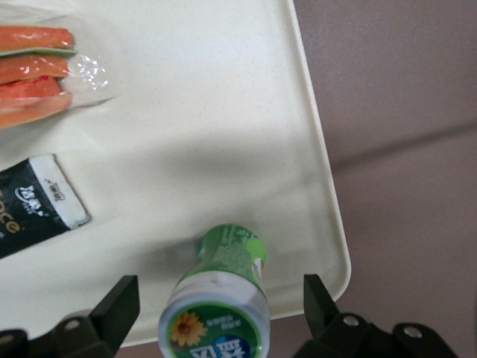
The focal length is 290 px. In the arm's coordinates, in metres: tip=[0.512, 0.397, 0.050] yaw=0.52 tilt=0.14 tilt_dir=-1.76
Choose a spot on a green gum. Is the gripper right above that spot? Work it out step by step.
Green gum: at (224, 288)
Spot straight below the gripper: (223, 278)
Error right in the picture ≈ 0.004 m
Error up in the picture ≈ 0.007 m (as if seen from straight overhead; perspective puts the point's pixel below the landing spot)
Picture right, in the arm's axes = (cos(yaw), sin(yaw)) = (cos(0.52), sin(0.52)) = (0.868, 0.497)
Picture up, in the arm's axes = (-sin(yaw), cos(yaw)) = (-0.497, 0.868)
Move = error right * picture right + error up * picture up = 0.004 * (0.868, 0.497) + 0.007 * (-0.497, 0.868) = (0.000, 0.008) m
Target = tip + move = (0.512, 0.397) + (0.000, 0.008) = (0.512, 0.405) m
Length of the move = sqrt(0.000^2 + 0.008^2) = 0.008 m
Lined up (within 0.02 m)? 0.008 < 0.02, so yes
